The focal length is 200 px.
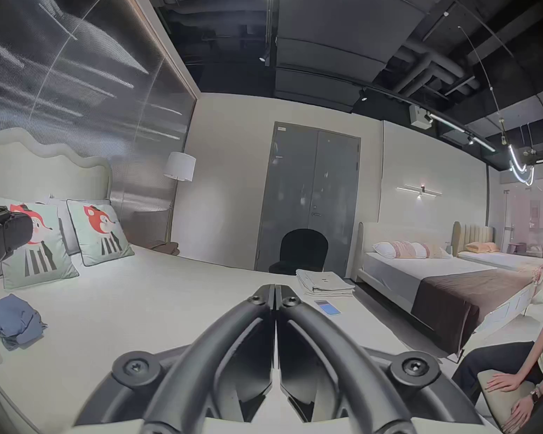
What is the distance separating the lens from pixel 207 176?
2878 mm

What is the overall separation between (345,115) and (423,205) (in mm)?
2169

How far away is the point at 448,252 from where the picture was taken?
9.269ft

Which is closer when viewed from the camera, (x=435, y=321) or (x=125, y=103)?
(x=435, y=321)

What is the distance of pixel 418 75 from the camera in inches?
85.04

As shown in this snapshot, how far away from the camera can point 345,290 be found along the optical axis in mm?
1046

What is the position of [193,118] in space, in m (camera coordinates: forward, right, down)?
(2.855, -1.308, -1.591)

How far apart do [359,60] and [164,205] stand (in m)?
3.13

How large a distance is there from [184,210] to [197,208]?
0.717ft

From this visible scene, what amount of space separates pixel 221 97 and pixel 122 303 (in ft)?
10.65

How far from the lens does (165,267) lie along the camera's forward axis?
108.8 cm

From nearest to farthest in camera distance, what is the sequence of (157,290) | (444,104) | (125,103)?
(157,290) → (125,103) → (444,104)

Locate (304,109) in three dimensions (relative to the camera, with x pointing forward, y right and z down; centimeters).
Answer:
(287.3, 51.8, -173.8)

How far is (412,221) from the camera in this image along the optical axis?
9.636 feet

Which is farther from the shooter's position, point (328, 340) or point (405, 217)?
point (405, 217)

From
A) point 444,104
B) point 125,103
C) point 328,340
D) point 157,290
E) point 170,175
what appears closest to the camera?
point 328,340

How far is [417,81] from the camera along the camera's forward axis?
2.24 metres

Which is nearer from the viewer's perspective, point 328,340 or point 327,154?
point 328,340

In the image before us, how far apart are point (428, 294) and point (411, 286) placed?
0.26 metres

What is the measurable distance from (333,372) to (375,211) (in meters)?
3.35

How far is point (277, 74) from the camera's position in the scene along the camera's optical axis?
226.8cm

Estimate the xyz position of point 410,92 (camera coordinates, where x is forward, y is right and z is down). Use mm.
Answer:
(2540, 2535, -2238)

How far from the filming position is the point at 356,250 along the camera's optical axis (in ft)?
9.53
